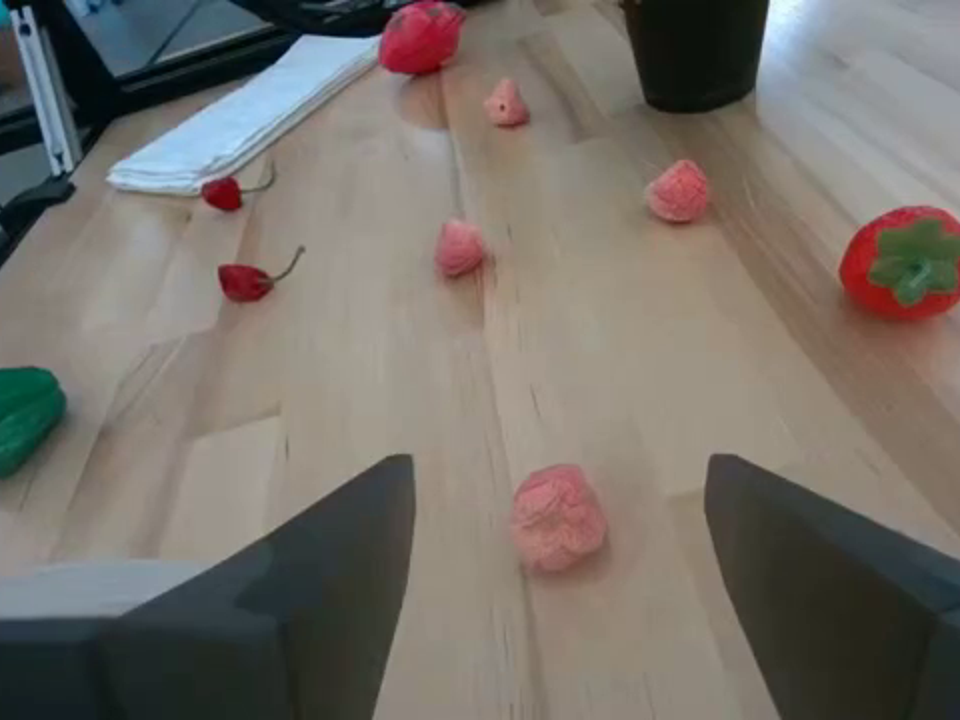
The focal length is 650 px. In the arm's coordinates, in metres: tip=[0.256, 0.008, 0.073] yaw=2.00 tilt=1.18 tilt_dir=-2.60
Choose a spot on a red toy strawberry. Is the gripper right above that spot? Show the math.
Red toy strawberry: pixel (907, 269)
Going straight down, the gripper lands at: (640, 677)
Offset right in the image ≈ 0.105 m
Offset up in the image ≈ 0.108 m
Image right, in the arm's axes = (cos(yaw), sin(yaw)) = (cos(2.00), sin(2.00)) = (-0.416, 0.909)
Image up, in the arm's axes = (-sin(yaw), cos(yaw)) = (-0.909, -0.416)
Move = offset right · image right + offset up · image up = 0.105 · (-0.416, 0.909) + 0.108 · (-0.909, -0.416) = (-0.142, 0.051) m
New position = tip + move = (0.256, 0.008) + (-0.142, 0.051) = (0.114, 0.059) m
Distance to move = √((-0.142)² + 0.051²) = 0.151 m
Lined up (within 0.02 m)? 0.151 ≥ 0.02, so no
